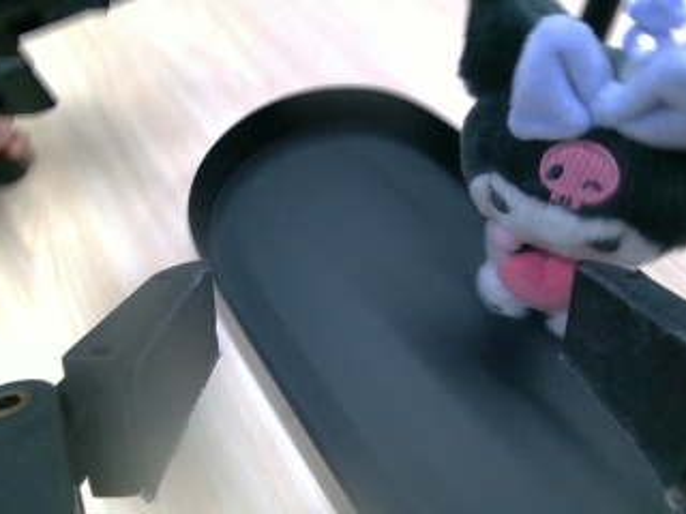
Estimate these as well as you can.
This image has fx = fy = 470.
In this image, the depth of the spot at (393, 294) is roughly 23 cm.
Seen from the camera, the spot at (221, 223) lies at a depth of 27 cm.
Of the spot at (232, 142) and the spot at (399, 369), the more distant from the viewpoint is the spot at (232, 142).
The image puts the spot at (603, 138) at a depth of 13 cm.
